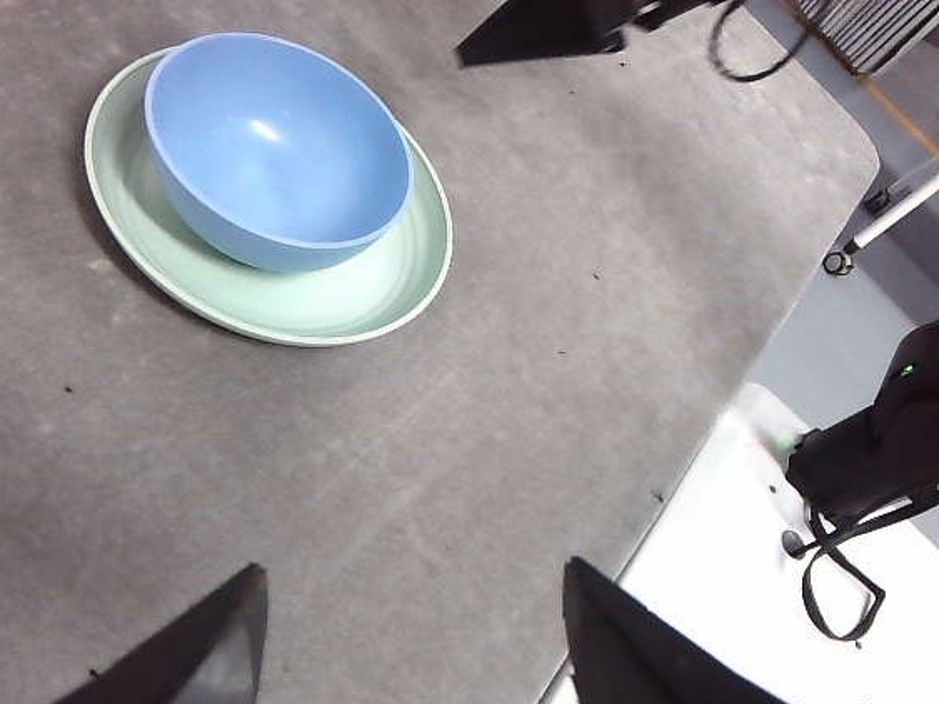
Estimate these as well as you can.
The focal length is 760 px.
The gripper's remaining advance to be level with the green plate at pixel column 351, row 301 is 12.2 in.
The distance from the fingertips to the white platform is 14.8 in.
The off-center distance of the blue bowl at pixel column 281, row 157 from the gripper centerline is 3.2 in to the left.
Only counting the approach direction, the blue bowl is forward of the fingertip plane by 14.2 in.
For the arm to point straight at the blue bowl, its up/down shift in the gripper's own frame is 1.9 in up.
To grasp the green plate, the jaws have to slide left.
